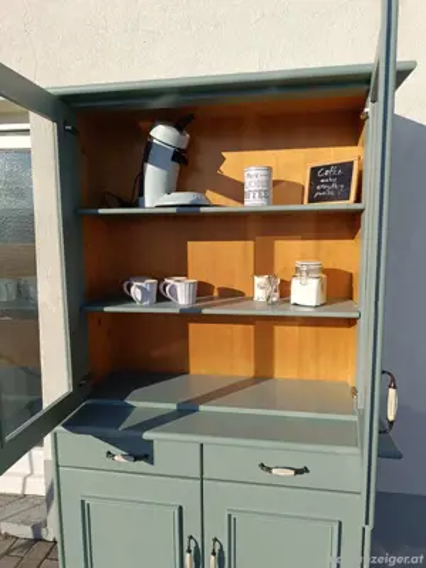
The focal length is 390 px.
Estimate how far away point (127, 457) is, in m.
1.329
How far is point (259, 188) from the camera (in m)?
1.438
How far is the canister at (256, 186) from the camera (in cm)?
149.1
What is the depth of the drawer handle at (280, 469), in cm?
125.5
